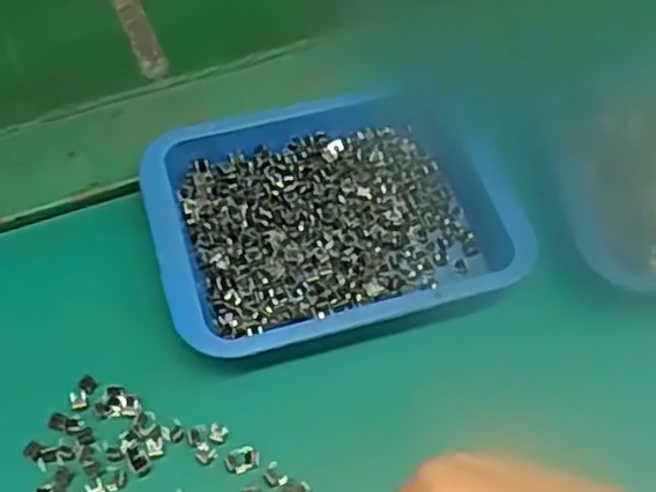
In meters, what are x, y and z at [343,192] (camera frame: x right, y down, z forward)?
(0.007, -0.025, 0.370)

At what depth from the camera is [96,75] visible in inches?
16.42

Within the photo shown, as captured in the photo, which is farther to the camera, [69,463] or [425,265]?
[425,265]

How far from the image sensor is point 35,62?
0.423 metres

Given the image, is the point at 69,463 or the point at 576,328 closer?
the point at 69,463

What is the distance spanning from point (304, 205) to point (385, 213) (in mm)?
38

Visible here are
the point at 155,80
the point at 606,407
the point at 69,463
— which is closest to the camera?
the point at 69,463

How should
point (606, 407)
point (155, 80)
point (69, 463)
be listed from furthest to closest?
point (155, 80) > point (606, 407) > point (69, 463)

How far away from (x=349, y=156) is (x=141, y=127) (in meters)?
0.104

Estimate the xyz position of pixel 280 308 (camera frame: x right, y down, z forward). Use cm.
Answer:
(-2.1, 2.7, 33.8)

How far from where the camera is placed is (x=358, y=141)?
386 millimetres

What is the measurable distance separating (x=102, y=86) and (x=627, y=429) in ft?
0.992

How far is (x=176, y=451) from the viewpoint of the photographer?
309 millimetres

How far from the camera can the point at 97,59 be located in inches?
16.66

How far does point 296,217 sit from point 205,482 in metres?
0.122

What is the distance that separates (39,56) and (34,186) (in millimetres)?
100

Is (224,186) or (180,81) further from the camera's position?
(180,81)

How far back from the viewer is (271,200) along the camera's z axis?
361 mm

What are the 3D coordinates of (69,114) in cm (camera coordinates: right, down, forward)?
(-12.9, -6.6, 38.9)

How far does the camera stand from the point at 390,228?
36.1 cm

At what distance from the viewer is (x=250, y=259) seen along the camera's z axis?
1.139 ft

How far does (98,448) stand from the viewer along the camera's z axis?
1.008 ft

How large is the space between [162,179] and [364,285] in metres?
0.102
